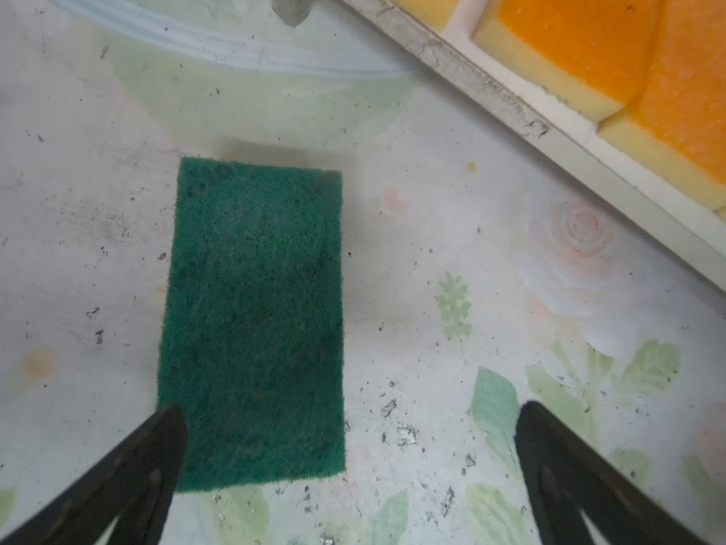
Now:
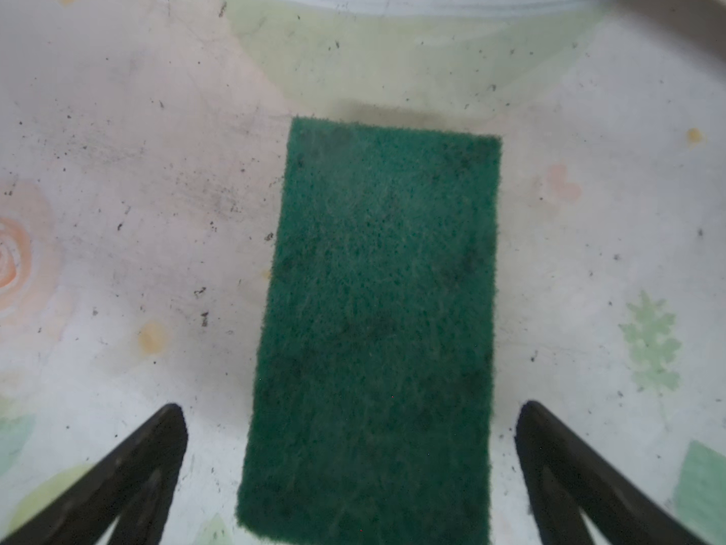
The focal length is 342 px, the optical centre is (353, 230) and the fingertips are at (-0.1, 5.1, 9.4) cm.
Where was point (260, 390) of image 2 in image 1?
[163, 377]
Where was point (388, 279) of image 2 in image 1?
[265, 278]
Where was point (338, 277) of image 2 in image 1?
[225, 280]
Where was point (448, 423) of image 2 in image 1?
[312, 374]
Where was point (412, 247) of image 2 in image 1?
[281, 253]
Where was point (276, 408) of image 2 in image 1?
[178, 388]
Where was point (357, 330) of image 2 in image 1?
[242, 318]
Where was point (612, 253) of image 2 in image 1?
[428, 248]
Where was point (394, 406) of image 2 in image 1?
[273, 369]
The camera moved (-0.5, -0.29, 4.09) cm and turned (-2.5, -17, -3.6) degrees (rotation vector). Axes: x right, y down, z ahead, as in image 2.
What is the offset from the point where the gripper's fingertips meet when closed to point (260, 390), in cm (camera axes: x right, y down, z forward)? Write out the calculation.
Match in image 1: (163, 377)
Lens distortion: small
Without the rotation = (163, 377) rotated by (2.5, 17, 3.6) degrees = (275, 337)
Shift in y = 337 − 390 = -53 px
Pixels from centre = 337 − 230 = 107 px
Depth = (focal length × move down − pixels from centre × move ahead) / shift = (342 × (-0.29) − 107 × 4.09) / (-53) = (-99.18 − 437.63) / (-53) = -536.81 / (-53) = 10.1 cm
Right of the camera ≈ -2.8 cm
Down from the camera ≈ 4.4 cm
From the fingertips = (right, down, depth) − fingertips = (-2.8, 4.4, 10.1) − (-0.1, 5.1, 9.4) = (-2.7, -0.7, 0.7) cm
Would closing now pinch that exact spot? maybe
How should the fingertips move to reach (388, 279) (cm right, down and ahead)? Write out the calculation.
Match in image 1: (265, 278)
Lens distortion: small
Without the rotation = (265, 278) rotated by (2.5, 17, 3.6) degrees = (366, 259)
Shift in x = 366 − 388 = -22 px
Pixels from centre = 366 − 353 = 13 px
Depth = (focal length × move right − pixels from centre × move ahead) / shift = (342 × (-0.5) − 13 × 4.09) / (-22) = (-171 − 53.17) / (-22) = -224.17 / (-22) = 10.2 cm
Right of the camera = (x − centre x) × depth / focal length = (388 − 353) × 10.2 / 342 = 1.0 cm
Down from the camera = (y − centre y) × depth / focal length = (279 − 230) × 10.2 / 342 = 1.5 cm
From the fingertips = (right, down, depth) − fingertips = (1.0, 1.5, 10.2) − (-0.1, 5.1, 9.4) = (1.1, -3.6, 0.8) cm
Would closing now pinch that exact spot? no
